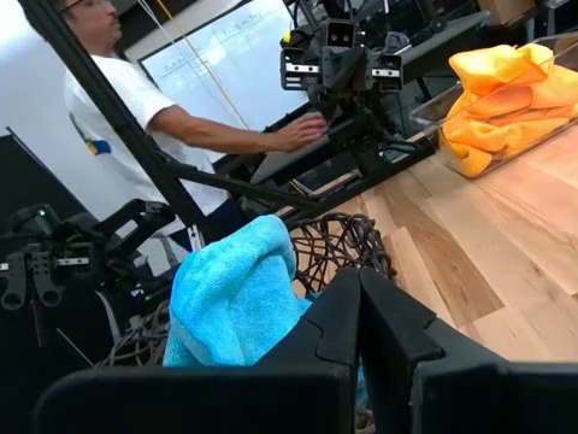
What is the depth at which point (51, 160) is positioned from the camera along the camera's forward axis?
288.9cm

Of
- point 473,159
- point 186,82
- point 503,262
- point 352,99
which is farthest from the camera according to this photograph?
point 186,82

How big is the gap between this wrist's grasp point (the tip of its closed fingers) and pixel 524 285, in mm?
283

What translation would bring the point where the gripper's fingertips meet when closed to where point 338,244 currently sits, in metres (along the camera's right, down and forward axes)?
(0.031, 0.008, 0.286)

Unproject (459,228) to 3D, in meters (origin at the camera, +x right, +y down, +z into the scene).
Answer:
(0.204, 0.014, 0.452)

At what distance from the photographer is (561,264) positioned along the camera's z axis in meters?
0.31

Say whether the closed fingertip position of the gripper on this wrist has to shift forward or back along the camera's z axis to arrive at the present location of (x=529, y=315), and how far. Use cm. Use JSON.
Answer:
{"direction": "forward", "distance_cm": 18.3}

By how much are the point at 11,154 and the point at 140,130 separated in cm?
243.8

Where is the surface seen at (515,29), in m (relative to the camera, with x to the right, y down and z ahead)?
(1.301, -1.076, 2.127)

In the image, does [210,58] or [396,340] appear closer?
[396,340]

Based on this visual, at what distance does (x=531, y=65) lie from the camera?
0.48 metres

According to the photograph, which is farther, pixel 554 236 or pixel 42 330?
pixel 42 330

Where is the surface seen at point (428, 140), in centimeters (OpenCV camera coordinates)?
(27.5, -15.1, 75.1)

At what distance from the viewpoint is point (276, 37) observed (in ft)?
10.28

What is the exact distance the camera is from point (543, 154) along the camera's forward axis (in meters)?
0.48

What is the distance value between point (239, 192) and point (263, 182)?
1.254 feet

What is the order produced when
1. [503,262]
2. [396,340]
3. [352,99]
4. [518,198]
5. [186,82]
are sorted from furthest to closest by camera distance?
[186,82] > [352,99] > [518,198] > [503,262] > [396,340]

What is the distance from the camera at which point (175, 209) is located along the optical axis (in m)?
0.79

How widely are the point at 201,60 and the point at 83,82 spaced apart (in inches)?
99.38

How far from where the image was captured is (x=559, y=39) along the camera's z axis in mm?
522

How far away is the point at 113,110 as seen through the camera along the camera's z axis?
72.5 cm

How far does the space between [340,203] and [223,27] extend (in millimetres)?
2744

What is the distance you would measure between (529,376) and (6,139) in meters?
3.33

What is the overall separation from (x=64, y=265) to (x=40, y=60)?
2.67 metres

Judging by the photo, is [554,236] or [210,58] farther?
[210,58]

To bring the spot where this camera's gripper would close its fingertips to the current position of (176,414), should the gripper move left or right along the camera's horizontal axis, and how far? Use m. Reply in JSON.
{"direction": "left", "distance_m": 0.031}

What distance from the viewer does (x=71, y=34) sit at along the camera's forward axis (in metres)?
0.70
